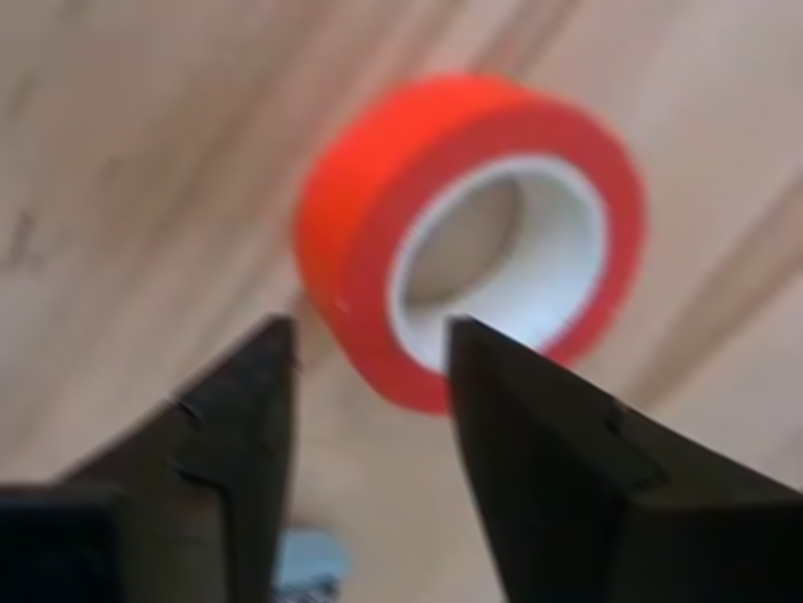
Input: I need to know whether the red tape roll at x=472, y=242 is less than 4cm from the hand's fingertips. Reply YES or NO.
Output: NO.
